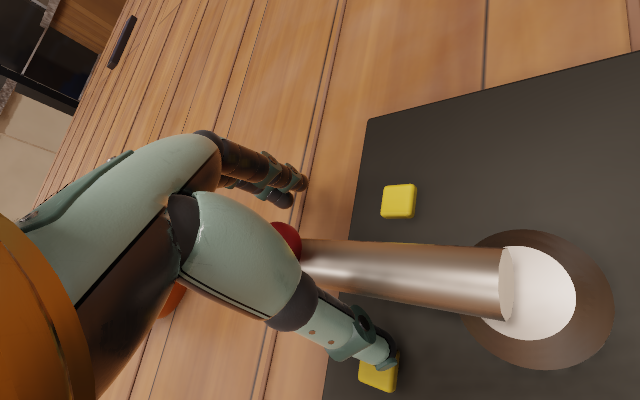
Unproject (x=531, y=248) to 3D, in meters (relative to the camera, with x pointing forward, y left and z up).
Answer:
(0.099, -0.066, -0.015)

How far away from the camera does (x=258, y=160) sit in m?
0.139

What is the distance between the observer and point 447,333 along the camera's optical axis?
12.0 cm

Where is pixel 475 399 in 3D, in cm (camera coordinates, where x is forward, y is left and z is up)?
(10.8, -5.3, -6.8)

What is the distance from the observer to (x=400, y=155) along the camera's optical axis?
0.161m

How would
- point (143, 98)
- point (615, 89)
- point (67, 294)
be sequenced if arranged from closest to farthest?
point (67, 294), point (615, 89), point (143, 98)

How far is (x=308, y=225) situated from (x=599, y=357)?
0.479 feet

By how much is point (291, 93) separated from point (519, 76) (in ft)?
0.568

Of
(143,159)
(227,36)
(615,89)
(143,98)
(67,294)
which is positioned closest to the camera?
(67,294)

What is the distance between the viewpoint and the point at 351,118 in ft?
0.694

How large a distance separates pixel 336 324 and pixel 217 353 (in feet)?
0.520

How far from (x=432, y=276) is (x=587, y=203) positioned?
0.205ft

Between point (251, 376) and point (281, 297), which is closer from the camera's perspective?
point (281, 297)

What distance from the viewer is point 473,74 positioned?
0.535 ft

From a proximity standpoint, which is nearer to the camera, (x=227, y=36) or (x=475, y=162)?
(x=475, y=162)

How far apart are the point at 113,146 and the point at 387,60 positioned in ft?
2.043

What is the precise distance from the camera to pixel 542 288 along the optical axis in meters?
0.094

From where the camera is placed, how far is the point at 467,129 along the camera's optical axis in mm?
142

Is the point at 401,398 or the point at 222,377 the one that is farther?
the point at 222,377

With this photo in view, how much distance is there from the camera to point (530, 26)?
0.152 metres

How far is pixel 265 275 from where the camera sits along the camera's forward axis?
81mm

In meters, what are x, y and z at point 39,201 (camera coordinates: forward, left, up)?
(1.060, 0.941, -0.005)
